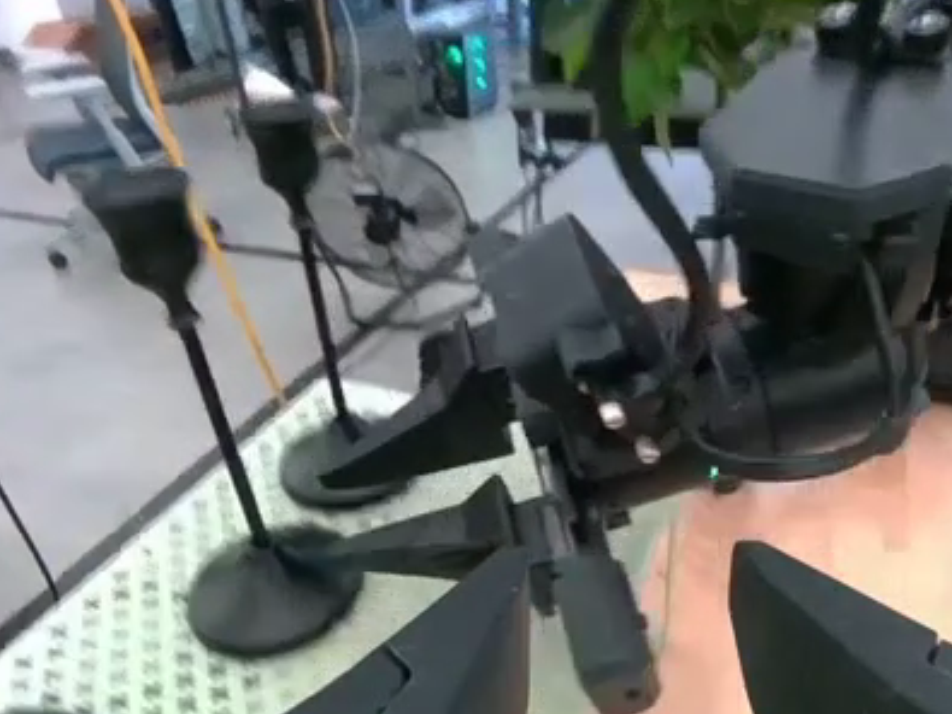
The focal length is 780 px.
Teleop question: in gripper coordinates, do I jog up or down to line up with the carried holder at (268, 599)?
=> down
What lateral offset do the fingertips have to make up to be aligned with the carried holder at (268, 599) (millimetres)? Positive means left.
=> +120
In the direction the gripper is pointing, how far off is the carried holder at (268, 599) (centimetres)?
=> 16.4
